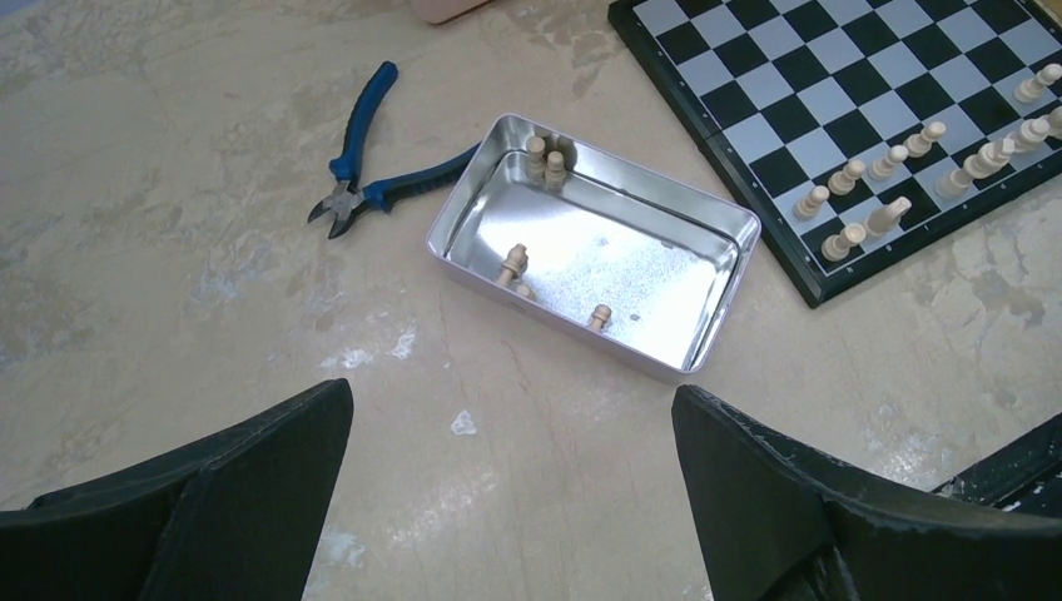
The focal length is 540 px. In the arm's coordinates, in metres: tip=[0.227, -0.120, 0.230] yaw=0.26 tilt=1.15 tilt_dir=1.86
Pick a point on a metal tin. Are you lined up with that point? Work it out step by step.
Metal tin: at (639, 244)
Spot straight below the gripper: (550, 442)
Error right in the picture ~ 0.064 m
Error up in the picture ~ 0.137 m
Picture right, in the arm's axes = (cos(yaw), sin(yaw)) = (cos(0.26), sin(0.26)) = (0.966, 0.257)
Picture up, in the arm's axes = (-sin(yaw), cos(yaw)) = (-0.257, 0.966)
Move = error right * picture right + error up * picture up = 0.064 * (0.966, 0.257) + 0.137 * (-0.257, 0.966) = (0.027, 0.149) m
Goal = tip + move = (0.227, -0.120) + (0.027, 0.149) = (0.254, 0.029) m
Distance to move = sqrt(0.027**2 + 0.149**2) = 0.151 m
Lined up (within 0.02 m)? 0.151 >= 0.02, so no
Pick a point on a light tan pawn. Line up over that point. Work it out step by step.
Light tan pawn: at (842, 241)
Spot straight below the gripper: (550, 442)
Error right in the picture ~ 0.188 m
Error up in the picture ~ 0.121 m
Picture right, in the arm's axes = (cos(yaw), sin(yaw)) = (cos(0.26), sin(0.26)) = (0.966, 0.257)
Picture up, in the arm's axes = (-sin(yaw), cos(yaw)) = (-0.257, 0.966)
Move = error right * picture right + error up * picture up = 0.188 * (0.966, 0.257) + 0.121 * (-0.257, 0.966) = (0.151, 0.165) m
Goal = tip + move = (0.227, -0.120) + (0.151, 0.165) = (0.378, 0.045) m
Distance to move = sqrt(0.151**2 + 0.165**2) = 0.224 m
Already lined up (within 0.02 m)? 0.224 >= 0.02, so no
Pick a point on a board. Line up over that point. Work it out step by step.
Board: at (802, 82)
Spot straight below the gripper: (550, 442)
Error right in the picture ~ 0.191 m
Error up in the picture ~ 0.260 m
Picture right, in the arm's axes = (cos(yaw), sin(yaw)) = (cos(0.26), sin(0.26)) = (0.966, 0.257)
Picture up, in the arm's axes = (-sin(yaw), cos(yaw)) = (-0.257, 0.966)
Move = error right * picture right + error up * picture up = 0.191 * (0.966, 0.257) + 0.260 * (-0.257, 0.966) = (0.118, 0.300) m
Goal = tip + move = (0.227, -0.120) + (0.118, 0.300) = (0.345, 0.180) m
Distance to move = sqrt(0.118**2 + 0.300**2) = 0.322 m
Already lined up (within 0.02 m)? 0.322 >= 0.02, so no
